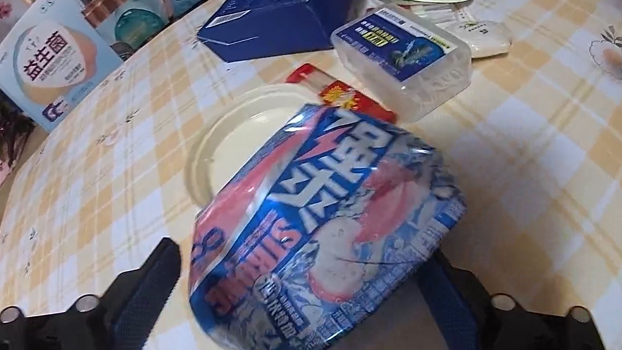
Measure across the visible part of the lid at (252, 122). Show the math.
Actual span ≈ 9.7 cm
Endpoints: (185, 185), (293, 84)
Span in the image = √((293 − 185)² + (185 − 84)²) = 148 px
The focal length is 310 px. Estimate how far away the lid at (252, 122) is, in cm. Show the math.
Distance = focal length × actual span ÷ span in the image = 310 × 9.7 ÷ 148 = 20.3 cm
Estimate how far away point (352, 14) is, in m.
0.24
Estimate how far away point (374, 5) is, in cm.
23.1
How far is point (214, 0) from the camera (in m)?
0.44
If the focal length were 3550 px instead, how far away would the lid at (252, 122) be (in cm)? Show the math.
Distance = focal length × actual span ÷ span in the image = 3550 × 9.7 ÷ 148 = 232.7 cm
